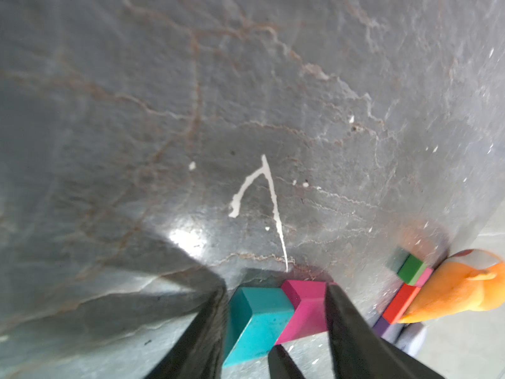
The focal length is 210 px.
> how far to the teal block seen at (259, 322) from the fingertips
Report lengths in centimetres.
approx. 1.0 cm
